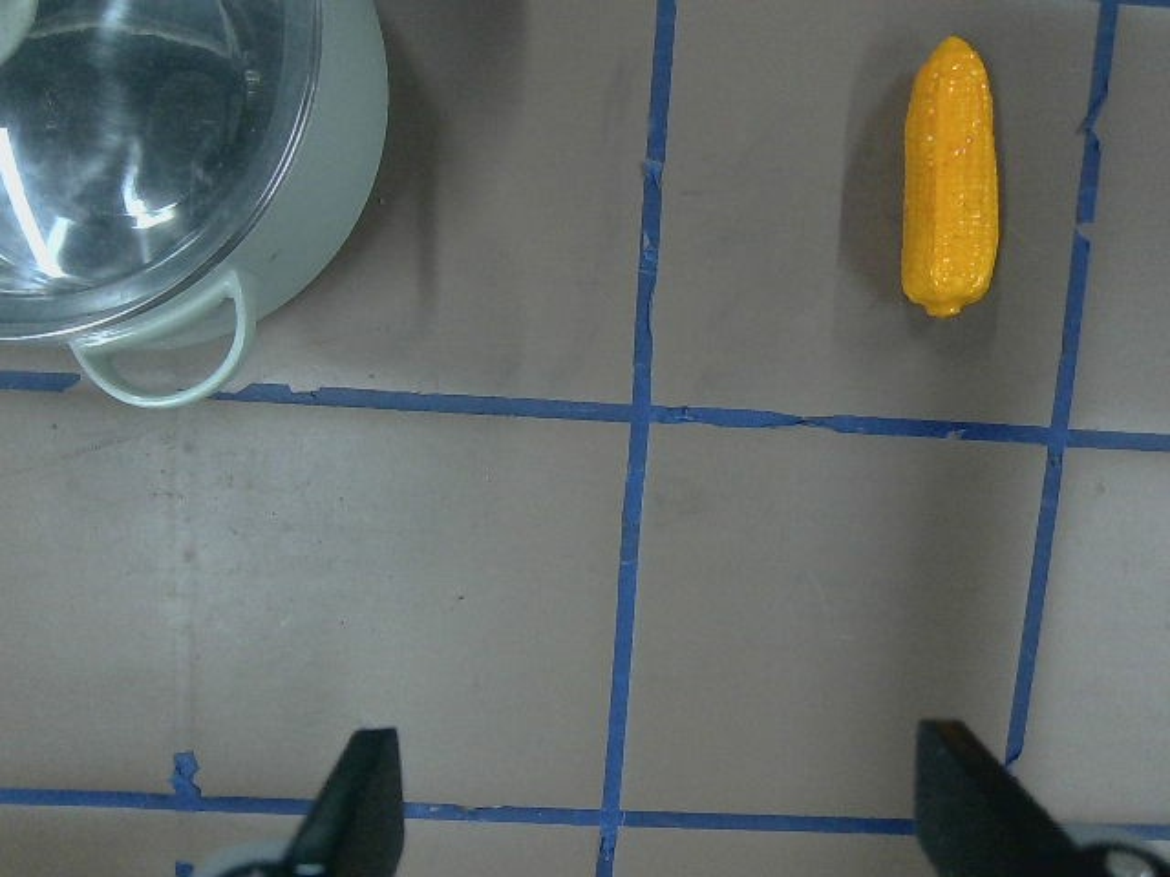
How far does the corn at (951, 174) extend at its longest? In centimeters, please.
Approx. 13.8 centimeters
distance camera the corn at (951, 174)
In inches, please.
Approx. 16.2 inches
